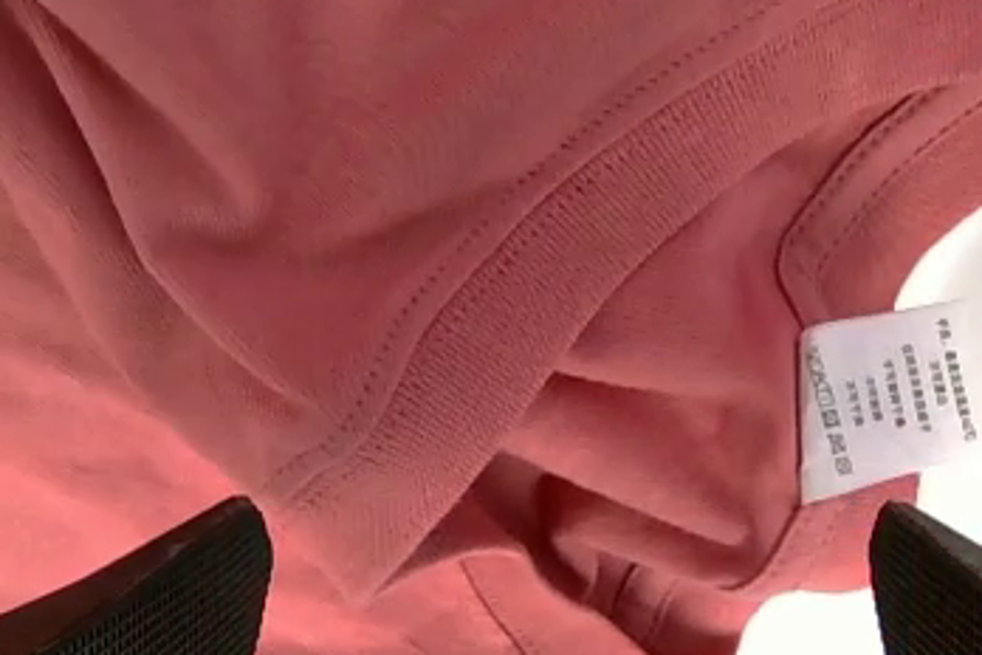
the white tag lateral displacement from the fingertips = right by 1.9 inches
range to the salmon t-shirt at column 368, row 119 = 5.9 inches
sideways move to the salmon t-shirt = left by 1.0 inches
